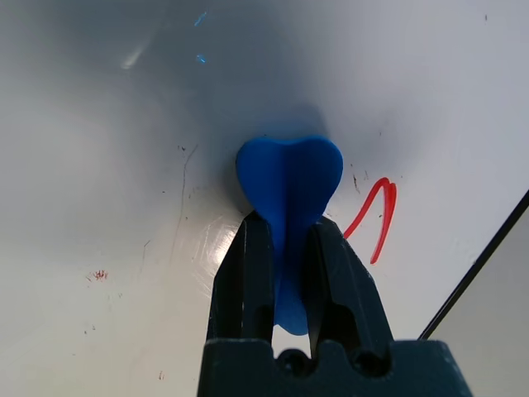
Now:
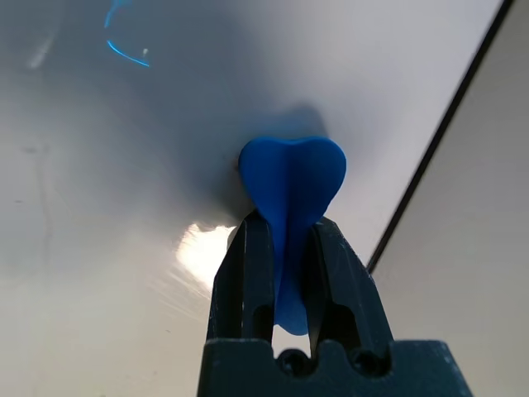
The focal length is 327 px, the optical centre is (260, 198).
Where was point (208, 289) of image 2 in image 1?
hidden
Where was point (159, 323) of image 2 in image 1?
hidden
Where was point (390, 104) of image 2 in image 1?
[528, 104]
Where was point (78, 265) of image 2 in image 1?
[198, 240]
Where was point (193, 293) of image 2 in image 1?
hidden
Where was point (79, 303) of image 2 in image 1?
[191, 277]
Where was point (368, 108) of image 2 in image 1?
[504, 107]
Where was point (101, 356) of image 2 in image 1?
[199, 333]
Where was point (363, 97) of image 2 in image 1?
[502, 94]
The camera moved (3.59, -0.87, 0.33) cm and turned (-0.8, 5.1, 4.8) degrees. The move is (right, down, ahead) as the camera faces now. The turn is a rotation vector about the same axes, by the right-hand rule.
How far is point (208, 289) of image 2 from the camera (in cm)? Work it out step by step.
In image 1: hidden, so can't triangulate
Estimated depth ≈ 14.6 cm
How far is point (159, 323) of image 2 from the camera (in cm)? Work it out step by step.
In image 1: hidden, so can't triangulate
Estimated depth ≈ 14.7 cm
